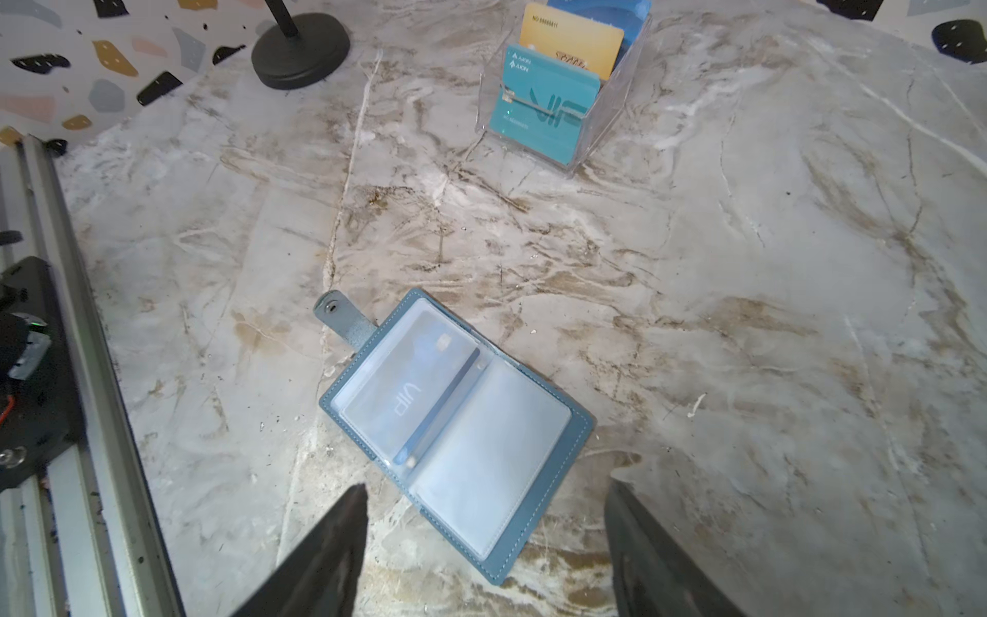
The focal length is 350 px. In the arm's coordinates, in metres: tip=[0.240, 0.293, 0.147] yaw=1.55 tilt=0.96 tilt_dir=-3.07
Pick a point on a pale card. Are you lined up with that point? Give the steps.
Pale card: pixel (406, 395)
Spot straight below the gripper: (510, 501)
Error right in the picture ≈ -0.066 m
Error up in the picture ≈ 0.060 m
Picture right, in the arm's axes = (cos(yaw), sin(yaw)) = (cos(1.55), sin(1.55)) = (0.021, 1.000)
Picture up, in the arm's axes = (-sin(yaw), cos(yaw)) = (-1.000, 0.021)
Move = error right × picture right + error up × picture up = -0.066 × (0.021, 1.000) + 0.060 × (-1.000, 0.021) = (-0.061, -0.065) m
Target = tip + move = (0.240, 0.293) + (-0.061, -0.065) = (0.179, 0.228) m
Length of the move = √((-0.061)² + (-0.065)²) = 0.089 m
Lined up (within 0.02 m)? 0.089 ≥ 0.02, so no
